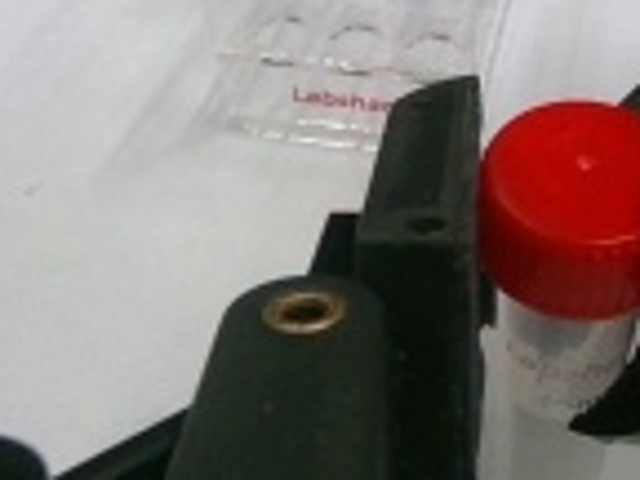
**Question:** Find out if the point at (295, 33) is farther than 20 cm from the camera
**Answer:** yes

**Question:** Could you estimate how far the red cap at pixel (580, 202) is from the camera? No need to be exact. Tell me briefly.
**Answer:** Estimated at 8 cm.

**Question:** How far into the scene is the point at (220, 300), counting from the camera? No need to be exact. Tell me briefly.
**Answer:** Looks like 28 cm.

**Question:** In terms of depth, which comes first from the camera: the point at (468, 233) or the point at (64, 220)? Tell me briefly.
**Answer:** The point at (468, 233), I think.

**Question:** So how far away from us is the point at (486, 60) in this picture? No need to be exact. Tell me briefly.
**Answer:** It's roughly 32 cm from the lens.

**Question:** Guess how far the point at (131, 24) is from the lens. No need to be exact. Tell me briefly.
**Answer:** I'd estimate 36 cm.

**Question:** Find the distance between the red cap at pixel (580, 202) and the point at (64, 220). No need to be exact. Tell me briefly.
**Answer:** Close to 24 cm.

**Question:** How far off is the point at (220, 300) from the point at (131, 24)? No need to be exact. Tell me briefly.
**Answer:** It's about 13 cm.

